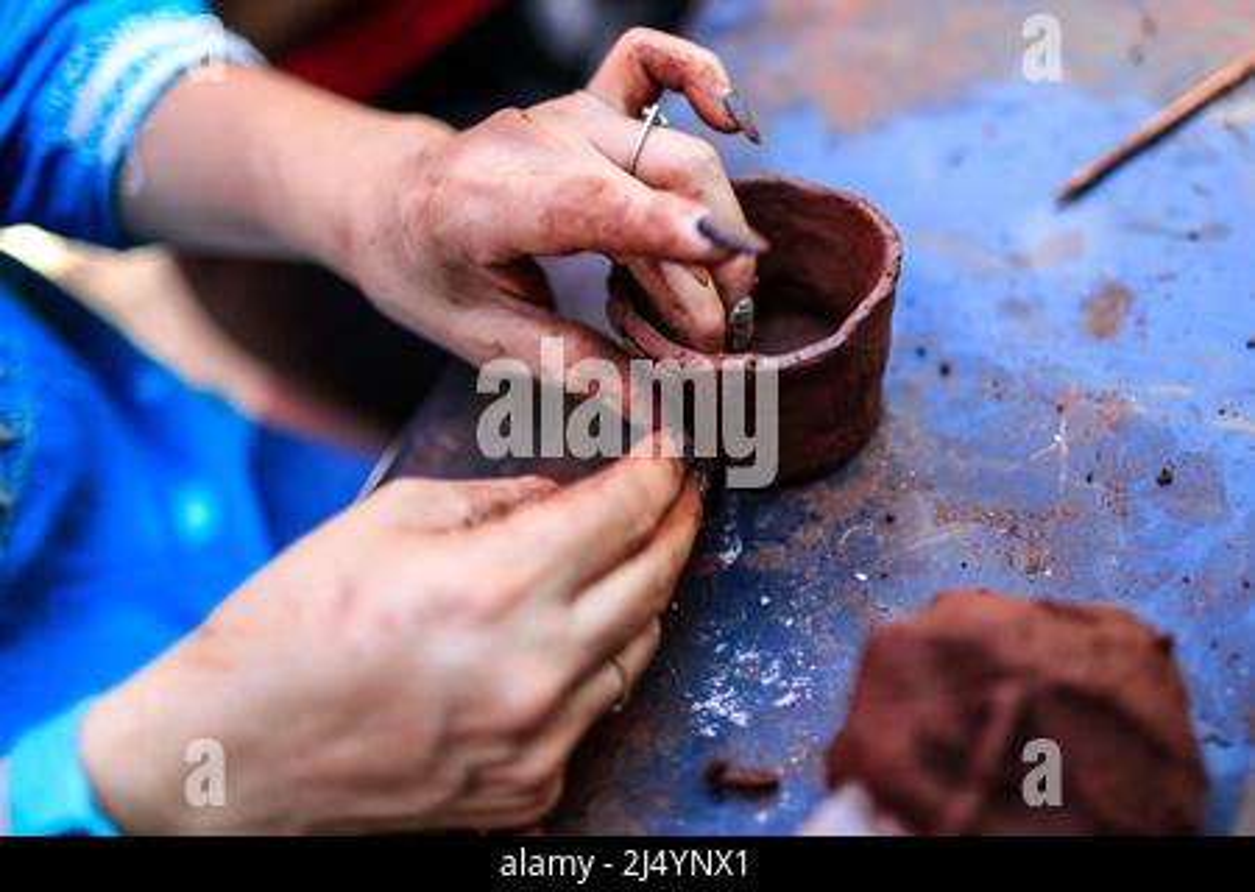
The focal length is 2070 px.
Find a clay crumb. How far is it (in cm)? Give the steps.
Location: (740, 776)
Endpoints: (704, 770), (779, 781)
Size in pixels = √((779 − 704)² + (781 − 770)²) = 76 px
Physical size ≈ 2.1 cm
Distance = focal length × physical size ÷ size in pixels = 2070 × 2.1 ÷ 76 = 57.2 cm
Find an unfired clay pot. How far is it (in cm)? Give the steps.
Location: (804, 316)
Endpoints: (793, 179), (815, 472)
Size in pixels = √((815 − 793)² + (472 − 179)²) = 294 px
Physical size ≈ 9.0 cm
Distance = focal length × physical size ÷ size in pixels = 2070 × 9.0 ÷ 294 = 63.4 cm
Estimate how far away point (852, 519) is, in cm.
62.5
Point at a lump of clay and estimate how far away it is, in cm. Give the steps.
Location: (1010, 701)
Endpoints: (852, 703), (1192, 737)
Size in pixels = √((1192 − 852)² + (737 − 703)²) = 342 px
Physical size ≈ 8.3 cm
Distance = focal length × physical size ÷ size in pixels = 2070 × 8.3 ÷ 342 = 50.2 cm
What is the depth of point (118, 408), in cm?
74.3
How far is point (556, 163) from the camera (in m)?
0.60
